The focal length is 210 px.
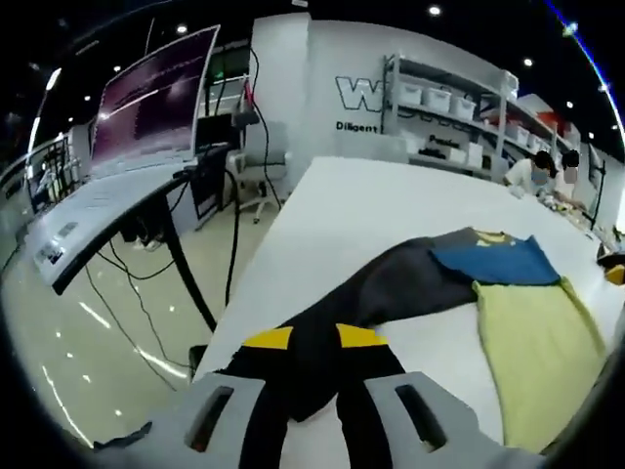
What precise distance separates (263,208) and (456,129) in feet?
9.38

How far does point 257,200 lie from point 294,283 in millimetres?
2057

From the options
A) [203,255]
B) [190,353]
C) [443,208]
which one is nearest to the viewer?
[443,208]

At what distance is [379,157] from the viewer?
43.97 inches

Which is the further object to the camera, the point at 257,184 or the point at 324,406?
the point at 257,184

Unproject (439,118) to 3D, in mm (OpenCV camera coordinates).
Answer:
(1685, -1586, 2151)

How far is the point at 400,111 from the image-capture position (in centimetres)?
219.2

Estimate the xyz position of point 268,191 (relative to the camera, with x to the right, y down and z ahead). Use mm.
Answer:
(-546, -481, 2230)

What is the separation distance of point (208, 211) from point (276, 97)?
1515 mm

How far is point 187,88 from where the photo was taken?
0.650ft

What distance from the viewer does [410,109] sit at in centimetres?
209.7

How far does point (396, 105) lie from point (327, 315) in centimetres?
214.7

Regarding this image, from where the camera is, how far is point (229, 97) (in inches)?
100.57

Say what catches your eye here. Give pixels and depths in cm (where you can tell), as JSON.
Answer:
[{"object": "dark grey sleeve", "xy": [391, 283], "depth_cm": 22.0}, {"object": "wide white table", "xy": [391, 195], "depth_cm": 51.8}, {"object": "blue panel", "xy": [498, 262]}, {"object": "monitor", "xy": [146, 107]}]

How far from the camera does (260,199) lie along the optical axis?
2143mm

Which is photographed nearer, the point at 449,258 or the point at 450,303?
the point at 450,303

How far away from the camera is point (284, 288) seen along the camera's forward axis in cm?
22.9

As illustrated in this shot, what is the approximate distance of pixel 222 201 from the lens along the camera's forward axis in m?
2.21
